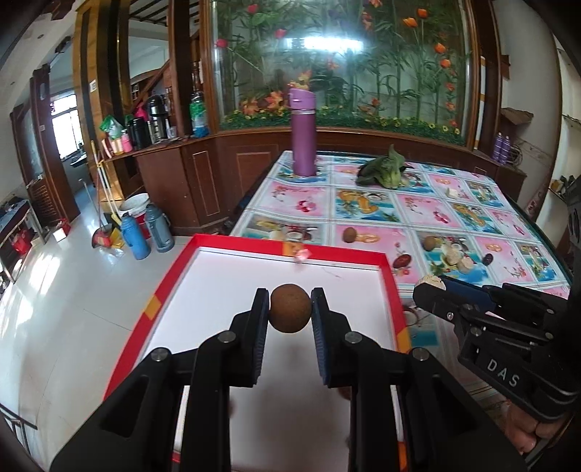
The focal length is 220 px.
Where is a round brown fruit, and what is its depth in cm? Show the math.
Location: (289, 315)
Edges: (288, 333), (292, 283)
Apparent size = √((292 - 288)² + (333 - 283)²) = 50 px
True size ≈ 2.6 cm
Distance = focal length × true size / apparent size = 220 × 2.6 / 50 = 11.4 cm
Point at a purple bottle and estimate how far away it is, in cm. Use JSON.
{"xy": [303, 126], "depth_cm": 48.0}
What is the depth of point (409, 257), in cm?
28.4
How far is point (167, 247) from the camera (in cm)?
148.4
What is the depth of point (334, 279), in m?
0.270
